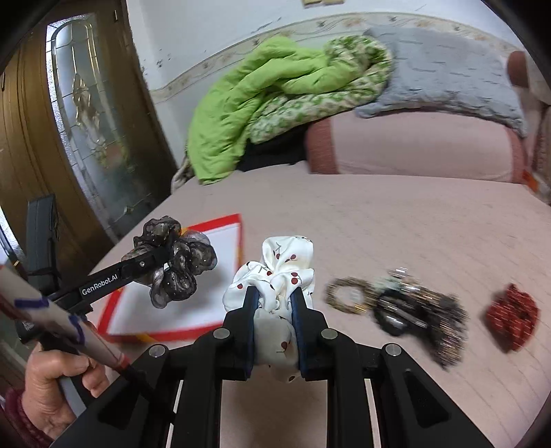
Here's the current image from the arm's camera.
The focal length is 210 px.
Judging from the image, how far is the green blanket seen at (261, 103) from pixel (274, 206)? Somewhere around 43.7 centimeters.
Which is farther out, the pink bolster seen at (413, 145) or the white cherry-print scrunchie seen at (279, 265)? The pink bolster is further away.
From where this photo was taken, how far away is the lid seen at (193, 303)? 28.4 centimeters from the camera.
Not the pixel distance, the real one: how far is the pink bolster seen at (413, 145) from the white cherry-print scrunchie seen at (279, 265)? ~56.7 centimeters
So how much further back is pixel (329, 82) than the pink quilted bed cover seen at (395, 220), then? Something like 14.0 centimeters.
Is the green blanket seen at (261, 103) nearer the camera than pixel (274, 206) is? nope
